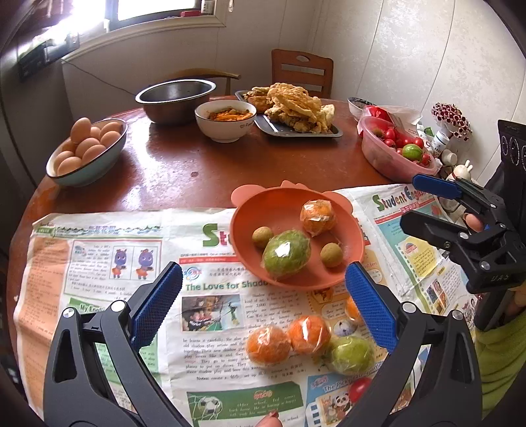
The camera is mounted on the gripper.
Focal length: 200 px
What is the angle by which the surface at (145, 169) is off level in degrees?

Approximately 0°

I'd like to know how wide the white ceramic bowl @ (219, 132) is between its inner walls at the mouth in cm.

Approximately 10.9cm

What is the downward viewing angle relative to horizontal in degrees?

Approximately 50°

